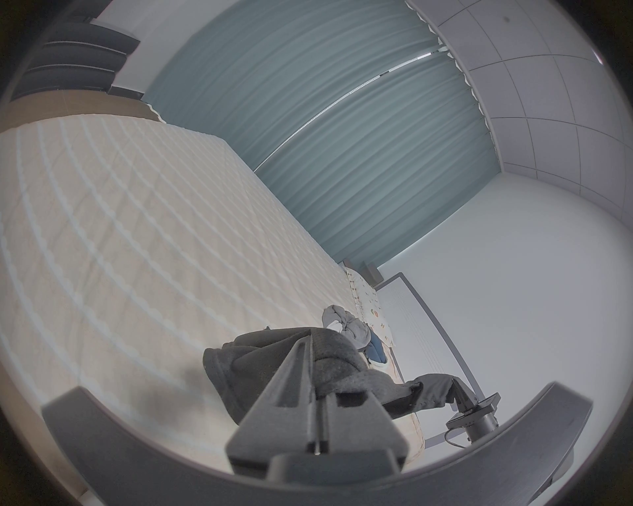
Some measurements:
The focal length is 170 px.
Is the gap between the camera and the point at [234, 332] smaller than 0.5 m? yes
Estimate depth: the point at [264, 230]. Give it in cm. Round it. approximately 75 cm
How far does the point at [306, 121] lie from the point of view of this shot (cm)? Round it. approximately 125 cm
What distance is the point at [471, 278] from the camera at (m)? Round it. approximately 1.11 m
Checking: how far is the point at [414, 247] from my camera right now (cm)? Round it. approximately 182 cm
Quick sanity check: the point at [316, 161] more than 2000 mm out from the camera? no
